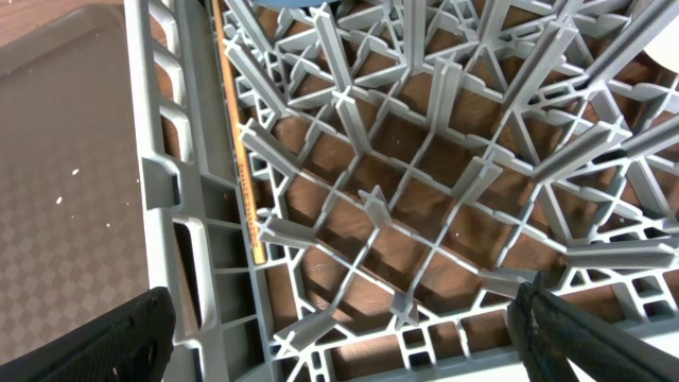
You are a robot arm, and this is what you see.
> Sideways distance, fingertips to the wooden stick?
left: 3.5 inches
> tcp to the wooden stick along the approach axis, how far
8.4 inches
